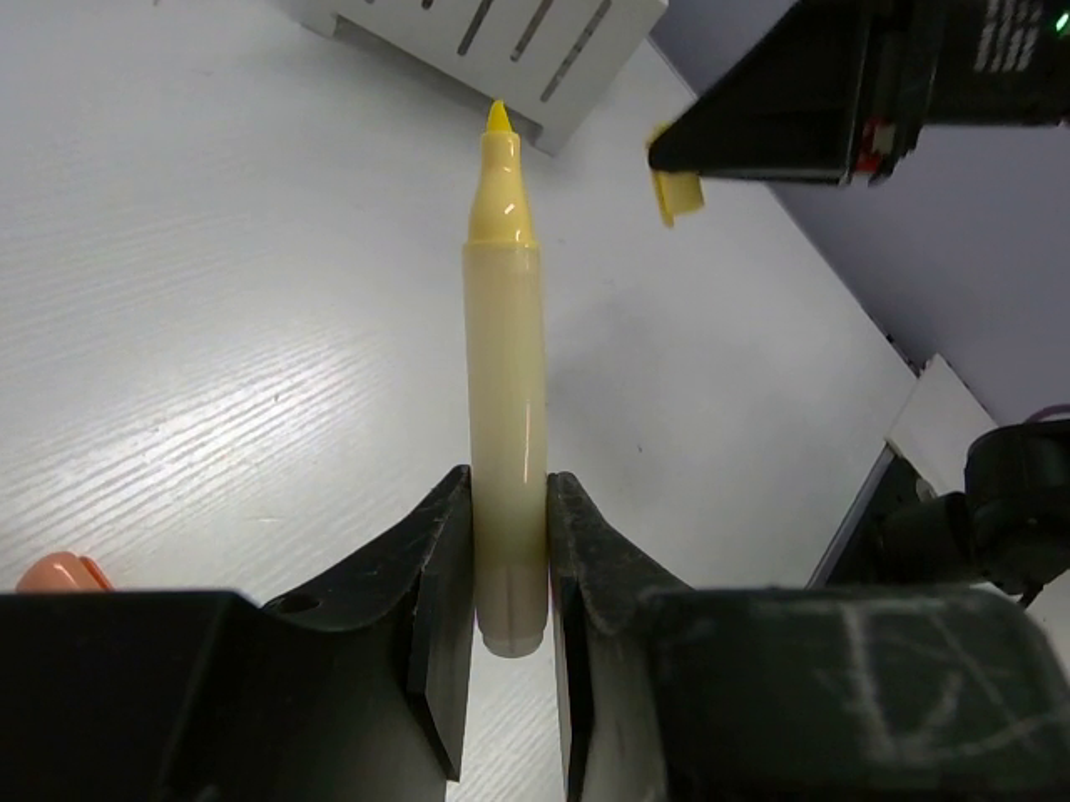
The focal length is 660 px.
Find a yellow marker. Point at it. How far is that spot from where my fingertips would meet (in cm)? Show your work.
Where the fingertips would meet: pixel (513, 481), depth ≈ 14.9 cm
Yellow marker: pixel (504, 274), depth ≈ 12.2 cm
Ahead = object depth − fingertip depth = 12.2 − 14.9 = -2.7 cm
Right of the fingertips ≈ -0.1 cm
Down from the fingertips ≈ -4.1 cm
Distance = √(ahead² + right² + down²) = √((-2.7)² + (-0.1)² + (-4.1)²) = 4.9 cm
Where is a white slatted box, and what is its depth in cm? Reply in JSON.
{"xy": [547, 57], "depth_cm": 40.7}
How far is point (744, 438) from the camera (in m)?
0.450
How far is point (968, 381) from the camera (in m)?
0.682
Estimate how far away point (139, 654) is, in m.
0.033
